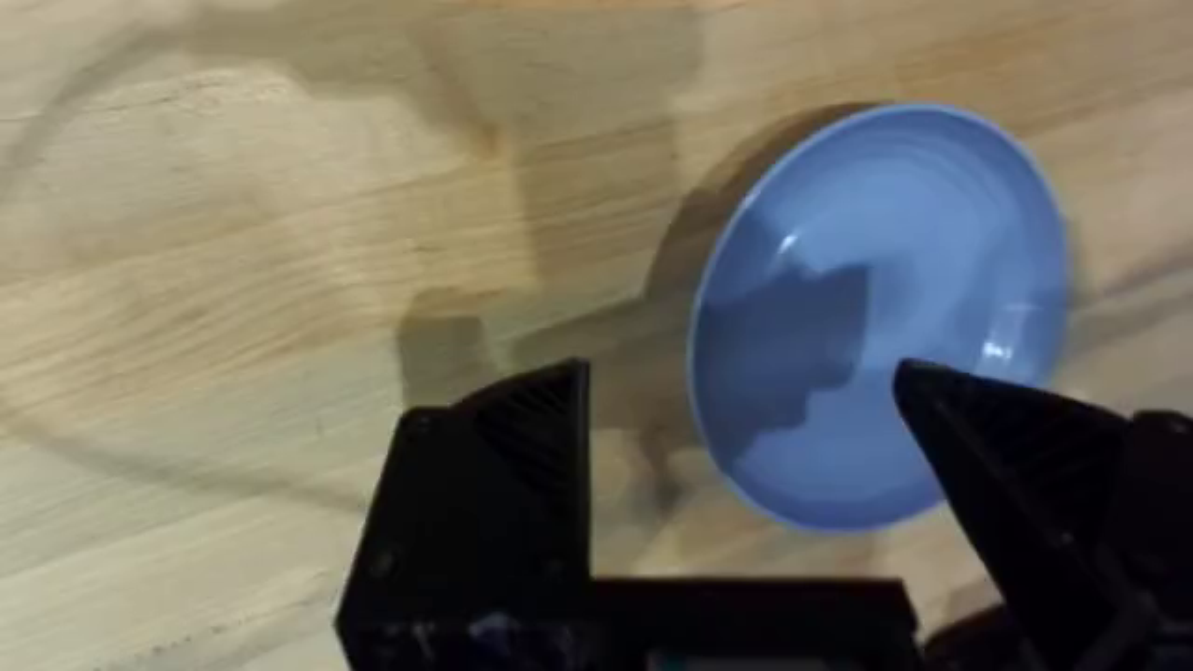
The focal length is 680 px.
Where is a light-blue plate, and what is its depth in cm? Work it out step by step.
Location: (888, 260)
Endpoints: (727, 476), (1020, 148)
Apparent size = sqrt((1020 - 727)^2 + (476 - 148)^2) = 440 px
Real size: about 17.4 cm
Depth = focal length * real size / apparent size = 680 * 17.4 / 440 = 26.9 cm
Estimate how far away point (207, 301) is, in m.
0.23
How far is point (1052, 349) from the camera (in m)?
0.30
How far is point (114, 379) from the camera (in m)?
0.22
